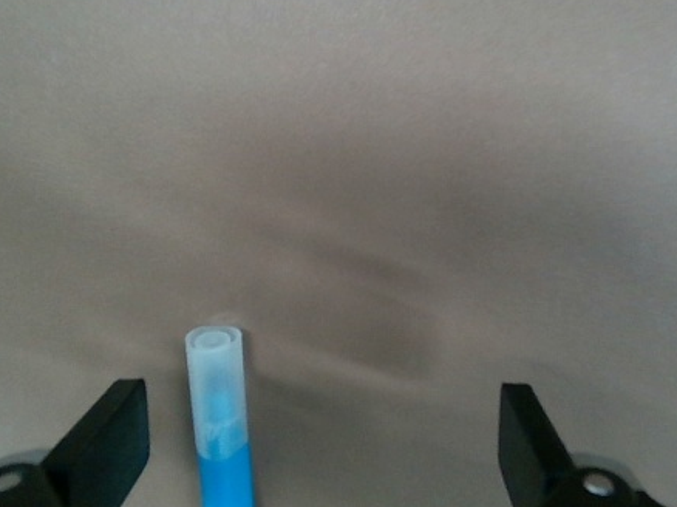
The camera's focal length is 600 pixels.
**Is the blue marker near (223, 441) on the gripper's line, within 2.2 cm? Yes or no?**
no

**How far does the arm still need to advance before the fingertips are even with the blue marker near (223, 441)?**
0.8 cm.

